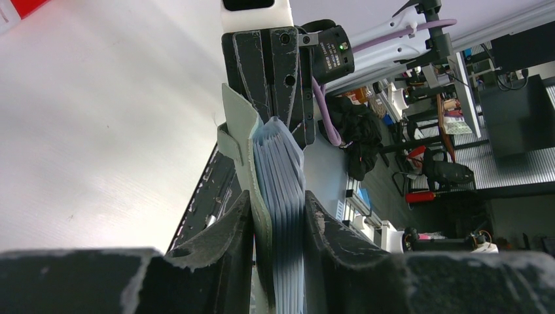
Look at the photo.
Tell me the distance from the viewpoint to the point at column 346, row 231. It's about 89 mm away.
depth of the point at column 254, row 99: It's about 204 mm away.
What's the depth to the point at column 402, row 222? 3990 mm, roughly.
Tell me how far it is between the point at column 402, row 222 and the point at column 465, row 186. It's about 1027 mm.
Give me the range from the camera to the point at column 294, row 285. It's 126 mm away.
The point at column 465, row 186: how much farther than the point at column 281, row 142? About 3857 mm further away.
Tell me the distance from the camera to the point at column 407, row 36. Approximately 365 mm.
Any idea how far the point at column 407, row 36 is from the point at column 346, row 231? About 359 mm, straight-line.
